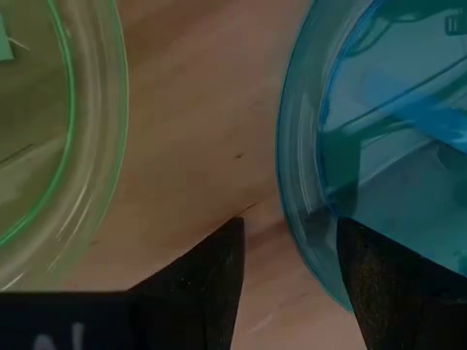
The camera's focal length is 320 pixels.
[request] teleop check: sideways distance from claw to the small translucent lime-green plate seen at (11, 127) in centimeters?
[reply] left 8.1 centimetres
[request] How should the TCP move vertically in its camera image, up or down, to point straight at the small translucent lime-green plate seen at (11, 127)?
[reply] up
